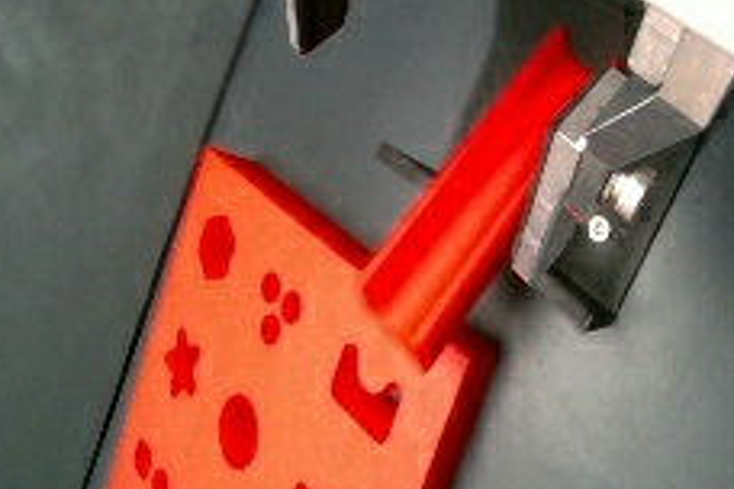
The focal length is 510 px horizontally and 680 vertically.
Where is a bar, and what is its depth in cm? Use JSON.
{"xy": [471, 204], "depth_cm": 23.7}
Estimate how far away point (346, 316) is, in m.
0.293
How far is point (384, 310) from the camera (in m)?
0.221
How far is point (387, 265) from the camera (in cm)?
22.0
